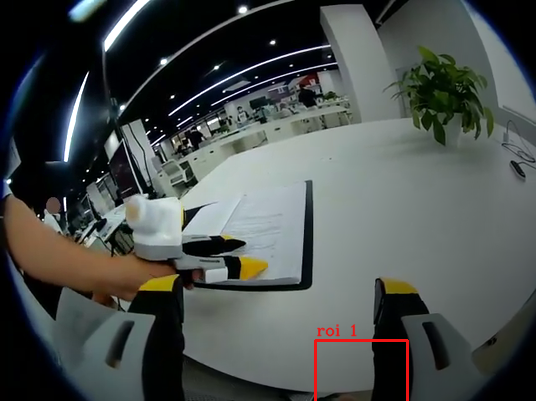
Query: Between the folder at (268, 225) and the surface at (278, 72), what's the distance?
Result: I get 679 cm.
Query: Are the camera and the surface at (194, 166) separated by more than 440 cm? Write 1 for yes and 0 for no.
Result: 0
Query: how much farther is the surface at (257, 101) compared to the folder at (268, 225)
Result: About 479 cm further away.
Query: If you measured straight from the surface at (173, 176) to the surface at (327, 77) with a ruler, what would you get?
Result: About 621 cm.
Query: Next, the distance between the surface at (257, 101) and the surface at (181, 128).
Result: Around 278 cm.
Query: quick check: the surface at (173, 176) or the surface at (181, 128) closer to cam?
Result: That would be the surface at (173, 176).
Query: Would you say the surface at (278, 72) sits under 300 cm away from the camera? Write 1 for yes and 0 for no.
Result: 0
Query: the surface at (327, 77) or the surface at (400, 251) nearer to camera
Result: It's the surface at (400, 251).
